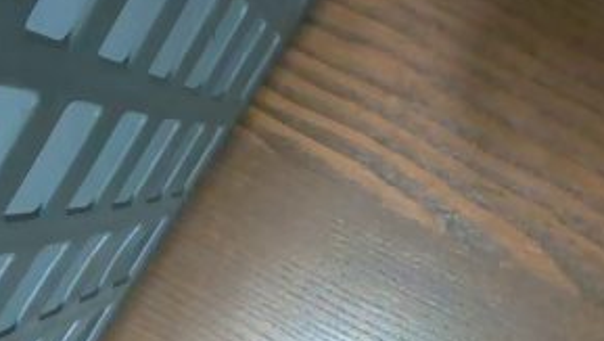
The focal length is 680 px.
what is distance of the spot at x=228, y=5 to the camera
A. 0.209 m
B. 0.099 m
A.
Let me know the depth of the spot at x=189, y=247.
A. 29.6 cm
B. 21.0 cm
A.
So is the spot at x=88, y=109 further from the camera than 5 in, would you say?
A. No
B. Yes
B.
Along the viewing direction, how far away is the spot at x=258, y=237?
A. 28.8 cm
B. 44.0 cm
A.
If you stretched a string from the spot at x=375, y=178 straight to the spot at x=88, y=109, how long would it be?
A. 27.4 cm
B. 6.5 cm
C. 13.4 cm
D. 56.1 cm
C.
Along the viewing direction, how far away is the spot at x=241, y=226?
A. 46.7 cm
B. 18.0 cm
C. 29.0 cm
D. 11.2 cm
C.
